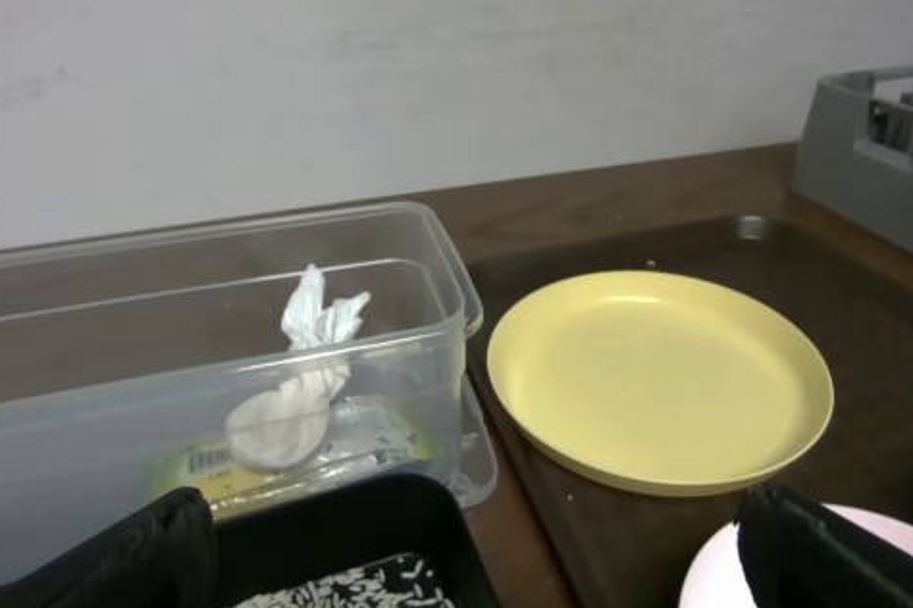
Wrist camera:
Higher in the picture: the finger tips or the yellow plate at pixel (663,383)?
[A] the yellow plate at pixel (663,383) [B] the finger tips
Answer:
A
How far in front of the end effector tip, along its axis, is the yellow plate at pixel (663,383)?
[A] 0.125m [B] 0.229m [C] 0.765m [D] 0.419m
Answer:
B
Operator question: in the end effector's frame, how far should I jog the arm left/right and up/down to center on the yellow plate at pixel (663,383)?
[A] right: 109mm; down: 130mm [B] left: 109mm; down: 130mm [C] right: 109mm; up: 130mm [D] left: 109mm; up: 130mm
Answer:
A
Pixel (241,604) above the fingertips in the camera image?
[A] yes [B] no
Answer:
B
